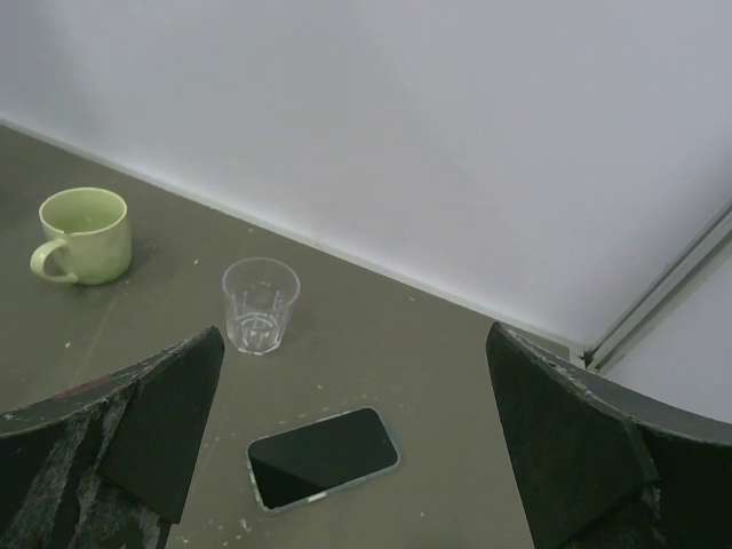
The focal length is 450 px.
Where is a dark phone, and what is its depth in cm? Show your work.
Position in the image: (339, 451)
Edge pixels: (254, 480), (390, 437)
Size in the image = √((390 - 254)² + (480 - 437)²) = 143 px
Real size ≈ 14.7 cm
Depth = focal length · real size / size in the image = 450 · 14.7 / 143 = 46.3 cm
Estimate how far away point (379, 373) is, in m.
0.554
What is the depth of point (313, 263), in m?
0.670
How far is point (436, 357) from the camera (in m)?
0.595
